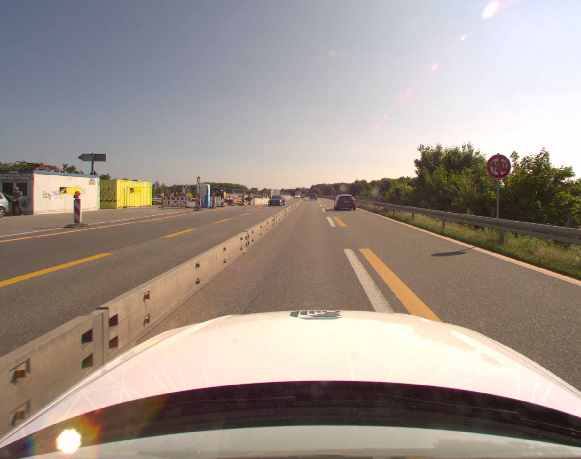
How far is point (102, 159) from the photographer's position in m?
32.6

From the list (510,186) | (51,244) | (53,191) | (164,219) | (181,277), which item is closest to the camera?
(181,277)

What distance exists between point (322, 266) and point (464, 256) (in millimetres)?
3524

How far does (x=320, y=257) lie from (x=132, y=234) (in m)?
8.49

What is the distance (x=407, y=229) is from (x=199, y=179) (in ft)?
69.8

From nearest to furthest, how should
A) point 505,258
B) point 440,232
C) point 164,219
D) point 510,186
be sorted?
1. point 505,258
2. point 440,232
3. point 510,186
4. point 164,219

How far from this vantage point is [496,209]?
14757 mm

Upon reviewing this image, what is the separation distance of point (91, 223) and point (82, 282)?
36.4ft

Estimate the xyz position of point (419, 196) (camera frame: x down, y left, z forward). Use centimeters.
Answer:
(-245, -971, 2236)

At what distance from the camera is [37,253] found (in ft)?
28.1

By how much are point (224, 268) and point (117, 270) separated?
2232 millimetres

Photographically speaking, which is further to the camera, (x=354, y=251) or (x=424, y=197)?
(x=424, y=197)

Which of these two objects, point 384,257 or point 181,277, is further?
point 384,257

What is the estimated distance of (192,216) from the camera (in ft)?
68.7

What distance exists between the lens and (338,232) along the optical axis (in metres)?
12.3

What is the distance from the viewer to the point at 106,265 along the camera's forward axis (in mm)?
7364

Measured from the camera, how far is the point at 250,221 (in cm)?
1821

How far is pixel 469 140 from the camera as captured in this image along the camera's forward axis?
2574cm

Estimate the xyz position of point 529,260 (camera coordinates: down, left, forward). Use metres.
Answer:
(0.68, -5.43, 6.79)

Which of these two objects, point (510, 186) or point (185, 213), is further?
point (185, 213)

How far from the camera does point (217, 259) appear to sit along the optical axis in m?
6.19

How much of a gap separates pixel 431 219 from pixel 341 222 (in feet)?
14.9

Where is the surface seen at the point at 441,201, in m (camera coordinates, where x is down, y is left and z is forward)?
(-1.97, -10.78, 21.26)
